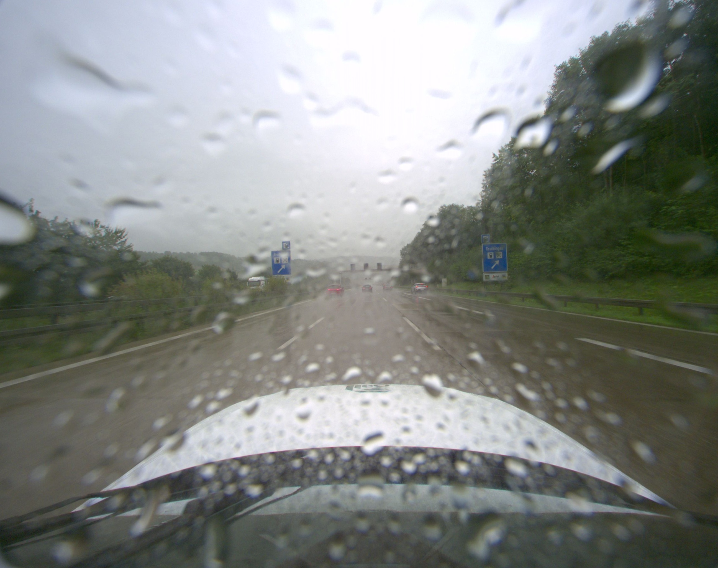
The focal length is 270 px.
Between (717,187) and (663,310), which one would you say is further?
(717,187)

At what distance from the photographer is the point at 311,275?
27.8 m

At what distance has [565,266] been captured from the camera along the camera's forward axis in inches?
794

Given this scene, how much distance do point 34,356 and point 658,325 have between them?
55.5 ft

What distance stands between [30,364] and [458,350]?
29.2 ft

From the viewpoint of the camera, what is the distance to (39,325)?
6594 mm

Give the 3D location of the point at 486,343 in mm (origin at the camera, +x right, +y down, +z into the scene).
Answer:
(3100, 1517, 6787)

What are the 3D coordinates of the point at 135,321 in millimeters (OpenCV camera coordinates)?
(-6884, 1170, 8088)

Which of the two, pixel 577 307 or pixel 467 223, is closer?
pixel 577 307

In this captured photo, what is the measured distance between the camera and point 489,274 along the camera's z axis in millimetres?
26495

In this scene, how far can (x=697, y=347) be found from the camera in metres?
5.87

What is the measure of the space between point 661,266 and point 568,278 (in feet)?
21.7

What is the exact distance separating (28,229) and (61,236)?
7.42ft

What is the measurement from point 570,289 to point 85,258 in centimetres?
4570

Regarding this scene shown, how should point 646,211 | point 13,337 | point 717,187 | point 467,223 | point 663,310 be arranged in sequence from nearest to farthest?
point 13,337
point 663,310
point 717,187
point 646,211
point 467,223

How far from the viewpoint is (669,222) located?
43.4ft

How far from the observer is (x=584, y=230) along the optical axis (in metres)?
17.2

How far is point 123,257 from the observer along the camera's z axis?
108 feet

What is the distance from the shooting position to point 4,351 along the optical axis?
5.38 metres

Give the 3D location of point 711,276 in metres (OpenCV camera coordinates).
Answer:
(15.31, -0.24, 11.85)

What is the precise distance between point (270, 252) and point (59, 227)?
21.9 m

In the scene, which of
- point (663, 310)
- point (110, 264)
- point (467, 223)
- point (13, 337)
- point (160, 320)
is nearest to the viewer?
point (13, 337)
